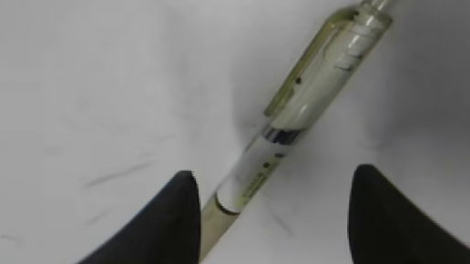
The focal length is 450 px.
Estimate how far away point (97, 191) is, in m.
0.160
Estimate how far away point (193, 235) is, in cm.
11.3
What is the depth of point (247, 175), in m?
0.146
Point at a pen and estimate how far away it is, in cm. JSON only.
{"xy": [353, 29], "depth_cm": 12.5}
